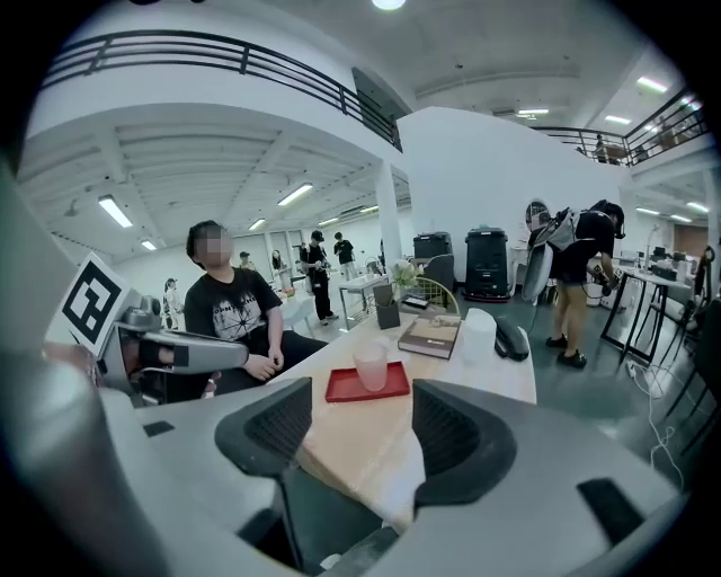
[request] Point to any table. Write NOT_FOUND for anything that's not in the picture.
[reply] (377, 445)
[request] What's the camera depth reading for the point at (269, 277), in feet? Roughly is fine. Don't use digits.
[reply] sixteen feet
